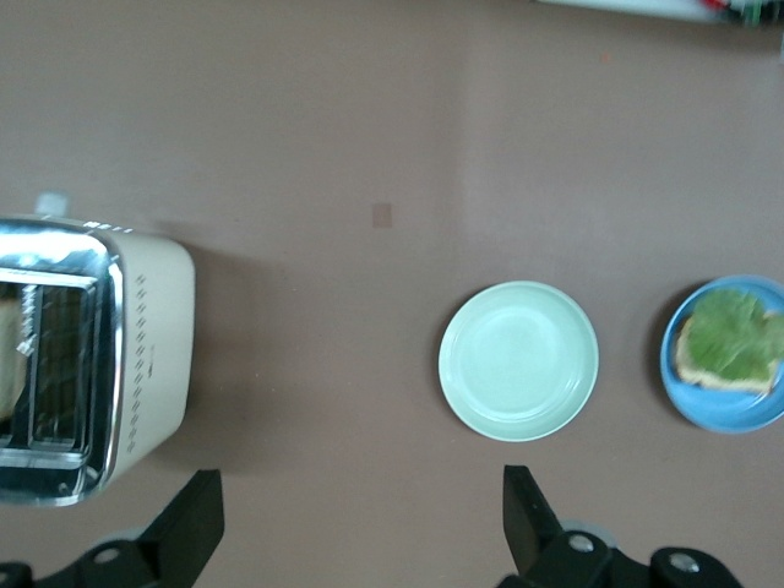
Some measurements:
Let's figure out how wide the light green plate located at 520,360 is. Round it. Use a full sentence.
The light green plate located at 520,360 is approximately 8 inches in width.

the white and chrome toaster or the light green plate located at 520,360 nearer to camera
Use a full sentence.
Of the white and chrome toaster and the light green plate located at 520,360, the one in front from the camera's view is the white and chrome toaster.

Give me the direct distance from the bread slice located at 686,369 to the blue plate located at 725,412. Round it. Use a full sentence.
The actual distance between the bread slice located at 686,369 and the blue plate located at 725,412 is close to 3 inches.

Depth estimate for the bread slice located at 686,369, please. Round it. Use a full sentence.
In this image, the depth of the bread slice located at 686,369 is roughly 23 inches.

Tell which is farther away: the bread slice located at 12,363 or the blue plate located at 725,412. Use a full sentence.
Of the bread slice located at 12,363 and the blue plate located at 725,412, the camera is farther from the blue plate.

